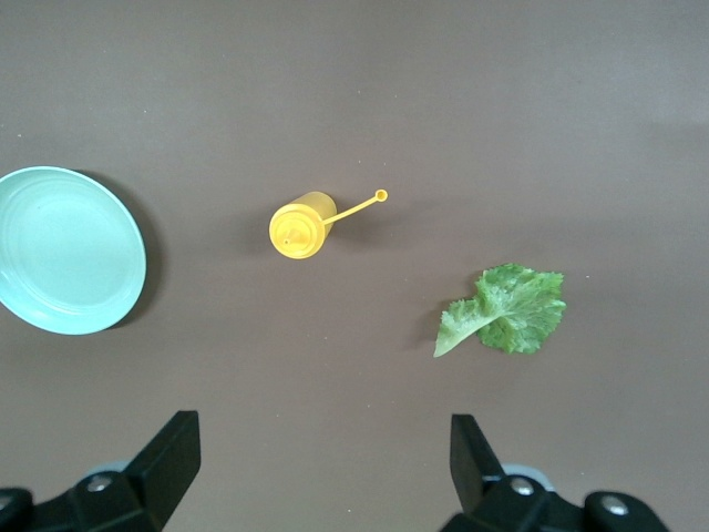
Q: how far away is pixel (x=657, y=246) from pixel (x=573, y=459)
Options: 21 inches | 62 inches | 36 inches | 12 inches
A: 12 inches
Q: From where this photo was taken, how far away is pixel (x=95, y=302)?
Options: 39 inches | 20 inches
A: 20 inches
Q: For pixel (x=573, y=459) and pixel (x=657, y=246), which is farther from the camera?
Options: pixel (x=657, y=246) | pixel (x=573, y=459)
A: pixel (x=573, y=459)
